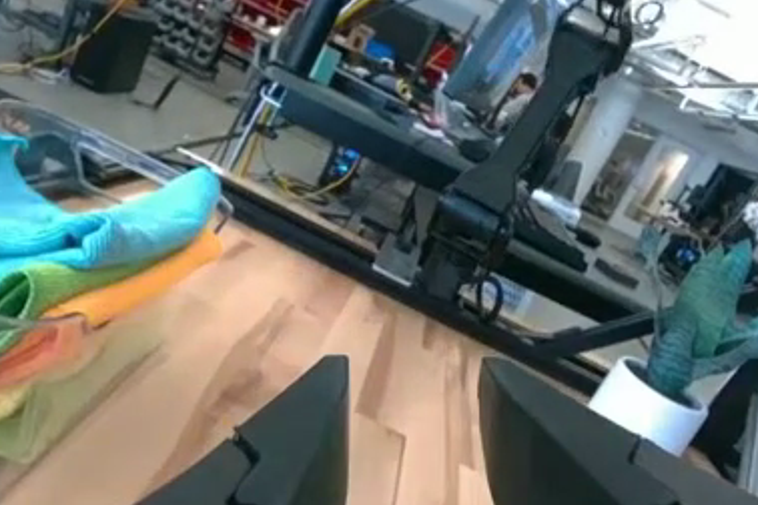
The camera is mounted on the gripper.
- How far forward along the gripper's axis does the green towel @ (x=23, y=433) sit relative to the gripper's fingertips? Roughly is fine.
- 6 inches along the approach axis.
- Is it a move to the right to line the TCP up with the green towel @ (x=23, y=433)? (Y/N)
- N
